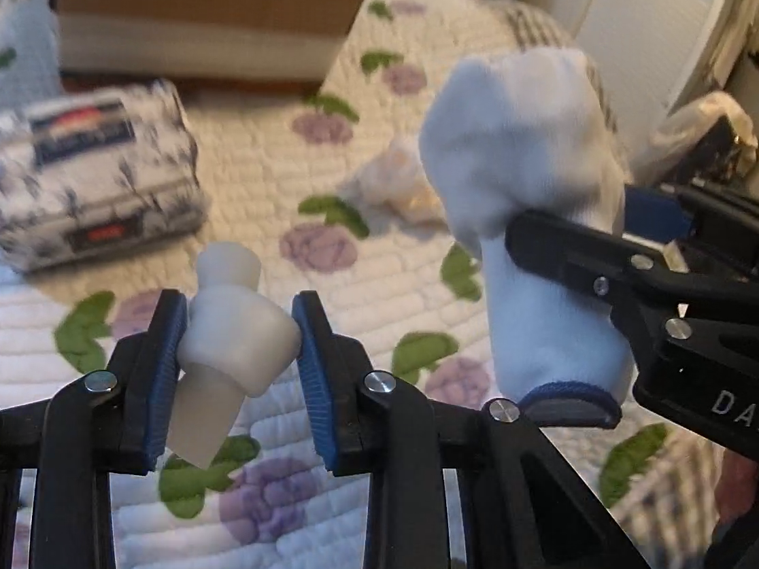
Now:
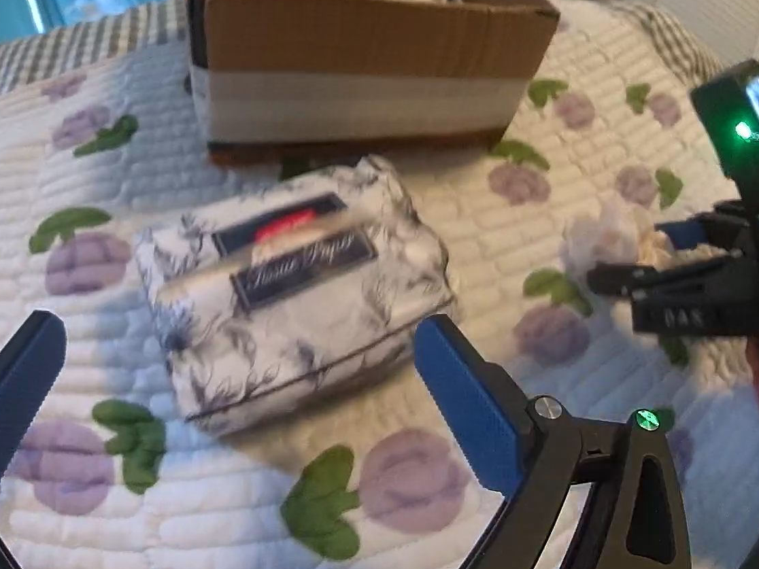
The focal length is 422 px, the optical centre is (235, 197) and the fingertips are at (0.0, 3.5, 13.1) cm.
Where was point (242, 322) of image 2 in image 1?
[35, 173]
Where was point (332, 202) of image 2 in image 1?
[117, 105]
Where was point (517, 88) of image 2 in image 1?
[325, 47]
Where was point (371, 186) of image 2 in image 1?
[150, 97]
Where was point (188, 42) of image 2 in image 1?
out of view
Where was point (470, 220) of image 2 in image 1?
[261, 149]
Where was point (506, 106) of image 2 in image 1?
[316, 62]
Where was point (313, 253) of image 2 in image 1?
[91, 134]
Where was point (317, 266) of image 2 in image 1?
[92, 142]
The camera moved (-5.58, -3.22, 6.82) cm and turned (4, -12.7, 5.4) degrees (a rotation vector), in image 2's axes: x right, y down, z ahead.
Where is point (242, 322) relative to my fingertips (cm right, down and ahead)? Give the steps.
In image 1: (35, 173)
Lens distortion: large, but it has little effect on this depth
Corrected for the turn = (35, 173) rotated by (-4, 12.7, -5.4) degrees = (140, 217)
Shift in y = 217 - 322 = -105 px
Pixels from centre = 217 - 197 = 20 px
Depth = (focal length * move down - pixels from centre * move ahead) / shift = (422 * (-3.22) - 20 * 6.82) / (-105) = (-1358.84 - 136.4) / (-105) = -1495.24 / (-105) = 14.2 cm
Right of the camera = (x - centre x) * depth / focal length = (242 - 235) * 14.2 / 422 = 0.2 cm
Down from the camera = (y - centre y) * depth / focal length = (322 - 197) * 14.2 / 422 = 4.2 cm
From the fingertips = (right, down, depth) - fingertips = (0.2, 4.2, 14.2) - (0.0, 3.5, 13.1) = (0.2, 0.7, 1.1) cm
Between the fingers? maybe
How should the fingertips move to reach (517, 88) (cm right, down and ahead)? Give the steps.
In image 1: (325, 47)
Lens distortion: too large to triangulate
Estimated depth: about 21.4 cm
Right of the camera: about 17.6 cm
Down from the camera: about -6.9 cm
From the fingertips = (right, down, depth) - fingertips = (17.6, -6.9, 21.4) - (0.0, 3.5, 13.1) = (17.6, -10.4, 8.3) cm
Between the fingers? no
